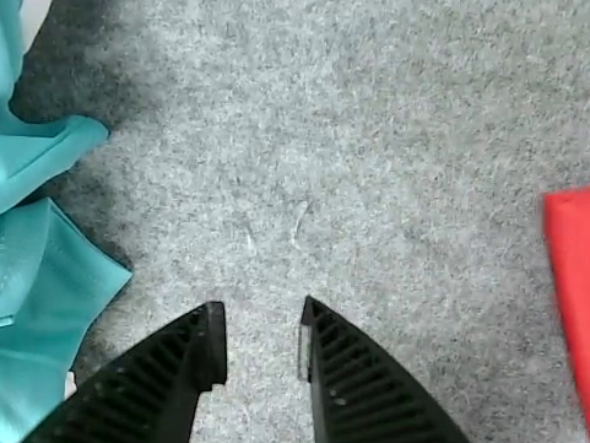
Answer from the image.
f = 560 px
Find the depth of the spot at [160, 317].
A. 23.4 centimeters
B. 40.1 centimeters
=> A
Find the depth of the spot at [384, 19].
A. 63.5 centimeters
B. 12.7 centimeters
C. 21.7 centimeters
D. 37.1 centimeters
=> C
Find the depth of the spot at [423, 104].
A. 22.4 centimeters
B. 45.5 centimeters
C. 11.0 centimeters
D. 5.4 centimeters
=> A
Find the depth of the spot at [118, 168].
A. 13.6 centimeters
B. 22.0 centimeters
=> B
